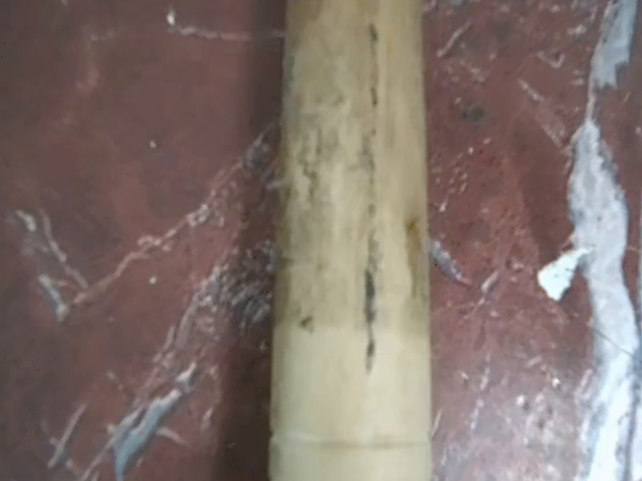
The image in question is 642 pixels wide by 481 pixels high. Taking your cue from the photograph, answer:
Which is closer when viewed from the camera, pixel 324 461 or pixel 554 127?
pixel 324 461

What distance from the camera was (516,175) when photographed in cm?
11.6

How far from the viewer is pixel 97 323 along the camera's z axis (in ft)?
0.341

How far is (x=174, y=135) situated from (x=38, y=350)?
39 mm

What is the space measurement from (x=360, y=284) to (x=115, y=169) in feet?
0.151

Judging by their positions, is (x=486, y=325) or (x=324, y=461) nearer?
(x=324, y=461)

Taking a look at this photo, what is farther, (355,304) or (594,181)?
(594,181)

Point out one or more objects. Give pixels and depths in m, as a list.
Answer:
- sickle (348,246): 0.092 m

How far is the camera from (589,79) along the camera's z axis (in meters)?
0.121

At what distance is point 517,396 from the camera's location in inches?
4.32

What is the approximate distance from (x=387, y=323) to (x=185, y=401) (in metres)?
0.036

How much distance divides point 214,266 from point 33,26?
0.048m

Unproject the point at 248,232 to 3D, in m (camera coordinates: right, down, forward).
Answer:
(-0.012, -0.001, 0.109)

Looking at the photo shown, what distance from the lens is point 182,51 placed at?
11.2 cm

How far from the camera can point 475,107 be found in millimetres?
117

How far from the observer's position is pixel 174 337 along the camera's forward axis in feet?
0.344

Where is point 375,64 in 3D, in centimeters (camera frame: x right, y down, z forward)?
(0.9, -2.5, 9.8)

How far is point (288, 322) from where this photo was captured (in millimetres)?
94
